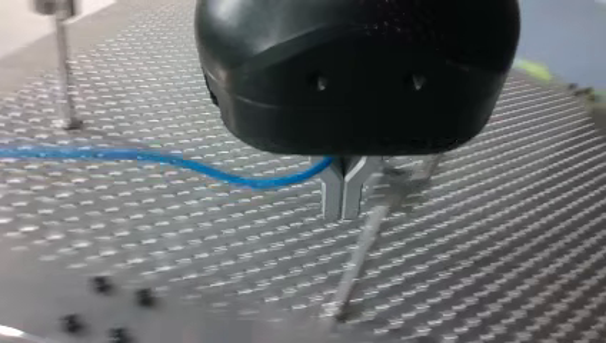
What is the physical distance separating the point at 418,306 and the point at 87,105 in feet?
1.21

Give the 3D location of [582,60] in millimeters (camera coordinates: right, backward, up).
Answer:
(588, -931, 266)

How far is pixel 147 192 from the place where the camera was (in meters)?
0.36

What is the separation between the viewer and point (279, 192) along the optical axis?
0.40 m

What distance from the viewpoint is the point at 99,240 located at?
1.037ft

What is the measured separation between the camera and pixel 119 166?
380 mm

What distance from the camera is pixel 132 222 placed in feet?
1.10

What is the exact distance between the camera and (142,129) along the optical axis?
0.43 metres

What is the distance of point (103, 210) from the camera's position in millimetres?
338

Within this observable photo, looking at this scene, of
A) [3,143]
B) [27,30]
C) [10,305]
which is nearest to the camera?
[10,305]

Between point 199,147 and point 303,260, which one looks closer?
point 303,260

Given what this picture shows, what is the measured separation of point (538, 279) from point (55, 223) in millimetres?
394

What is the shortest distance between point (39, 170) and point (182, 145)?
12.1cm

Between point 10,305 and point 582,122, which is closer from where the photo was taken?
point 10,305

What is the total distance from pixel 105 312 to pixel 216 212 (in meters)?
0.12

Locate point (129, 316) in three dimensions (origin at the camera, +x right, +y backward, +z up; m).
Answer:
(-0.112, -0.275, -0.083)

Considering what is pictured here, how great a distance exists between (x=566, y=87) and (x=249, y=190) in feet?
2.24

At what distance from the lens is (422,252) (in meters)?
0.38

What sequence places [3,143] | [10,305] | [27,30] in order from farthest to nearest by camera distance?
[27,30] → [3,143] → [10,305]

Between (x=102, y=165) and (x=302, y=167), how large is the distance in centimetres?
18.2

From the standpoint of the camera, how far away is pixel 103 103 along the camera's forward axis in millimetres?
448

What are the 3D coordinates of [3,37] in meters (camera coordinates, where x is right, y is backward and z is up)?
(-0.377, -0.535, 0.182)

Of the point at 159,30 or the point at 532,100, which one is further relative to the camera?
the point at 532,100
